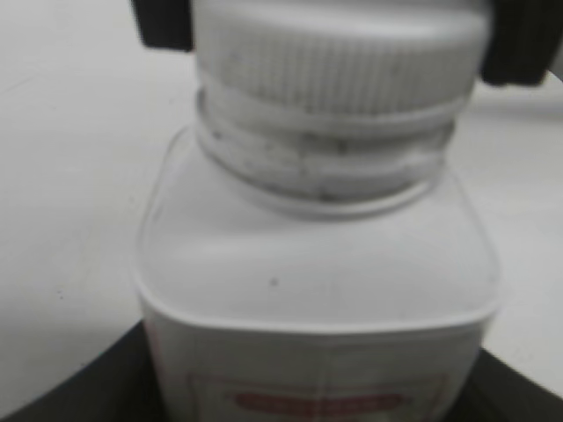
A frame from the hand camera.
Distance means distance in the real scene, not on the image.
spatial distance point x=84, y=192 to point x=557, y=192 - 26 cm
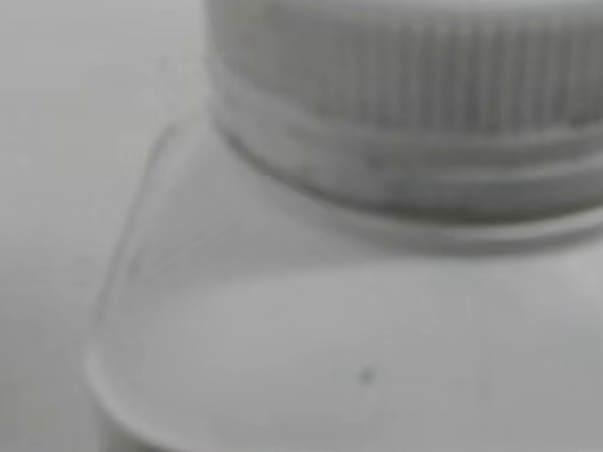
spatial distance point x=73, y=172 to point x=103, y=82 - 6 cm
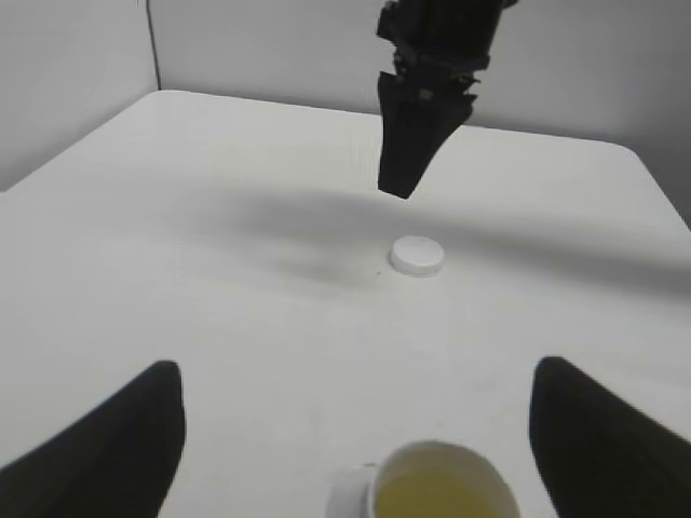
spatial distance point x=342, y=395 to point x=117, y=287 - 18 cm
